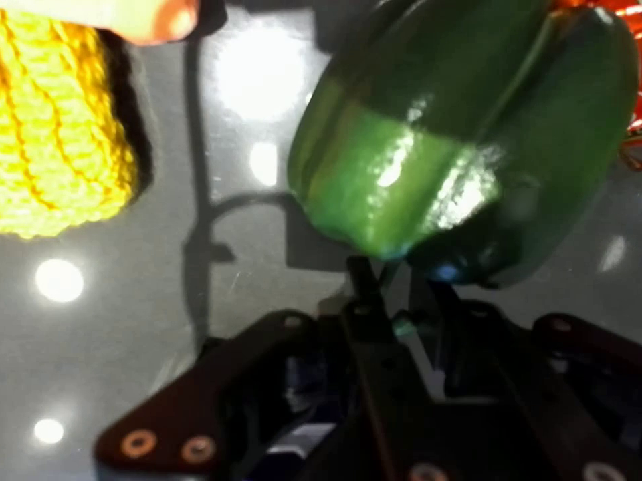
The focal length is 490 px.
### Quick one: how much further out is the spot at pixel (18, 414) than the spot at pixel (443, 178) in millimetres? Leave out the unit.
131

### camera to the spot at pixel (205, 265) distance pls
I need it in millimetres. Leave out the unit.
215

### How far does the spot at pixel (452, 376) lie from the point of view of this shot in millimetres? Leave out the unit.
130

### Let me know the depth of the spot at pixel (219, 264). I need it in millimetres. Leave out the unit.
214

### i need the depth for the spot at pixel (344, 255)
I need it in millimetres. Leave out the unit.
210

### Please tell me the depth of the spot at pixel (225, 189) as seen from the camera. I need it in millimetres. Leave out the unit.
202

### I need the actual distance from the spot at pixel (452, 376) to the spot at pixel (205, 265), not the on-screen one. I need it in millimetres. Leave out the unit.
123

